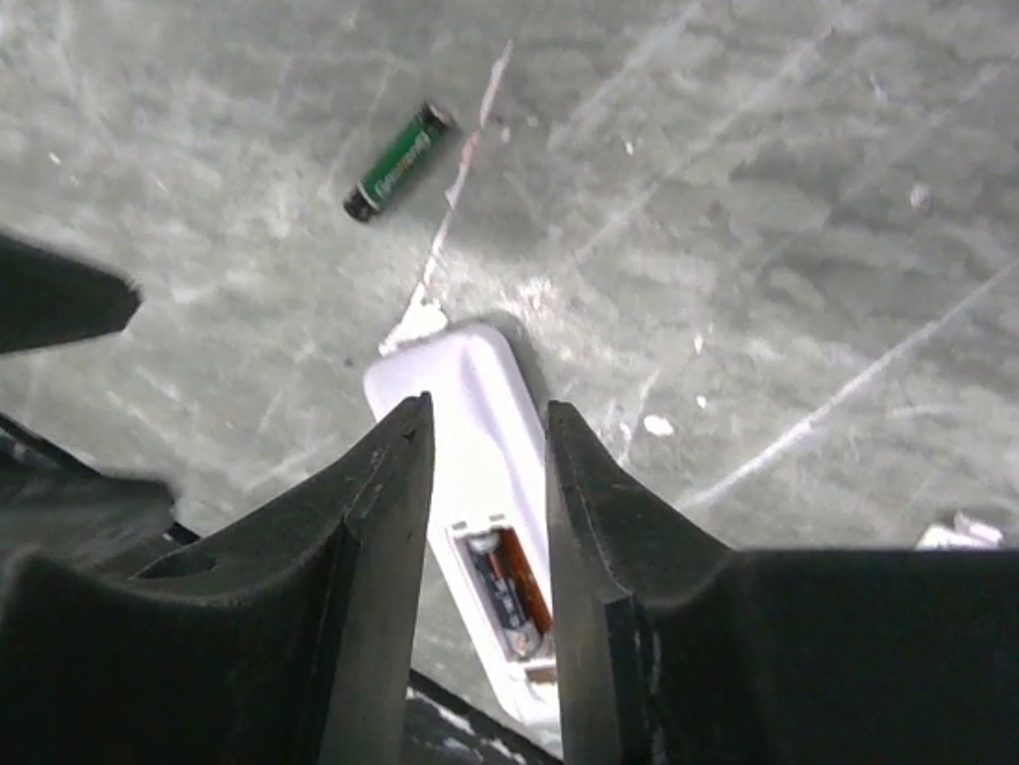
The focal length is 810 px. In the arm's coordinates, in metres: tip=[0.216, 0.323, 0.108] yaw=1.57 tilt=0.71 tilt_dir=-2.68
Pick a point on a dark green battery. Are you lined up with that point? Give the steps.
Dark green battery: at (417, 140)
Going straight down, the gripper lands at: (616, 302)
Offset right in the picture ≈ -0.057 m
Offset up in the picture ≈ 0.047 m
Picture right, in the arm's axes = (cos(yaw), sin(yaw)) = (cos(1.57), sin(1.57)) = (0.001, 1.000)
Picture up, in the arm's axes = (-sin(yaw), cos(yaw)) = (-1.000, 0.001)
Move = offset right × picture right + offset up × picture up = -0.057 × (0.001, 1.000) + 0.047 × (-1.000, 0.001) = (-0.047, -0.057) m
Target = tip + move = (0.216, 0.323) + (-0.047, -0.057) = (0.169, 0.266) m
Distance to move = √((-0.047)² + (-0.057)²) = 0.074 m
Lined up (within 0.02 m)? 0.074 ≥ 0.02, so no
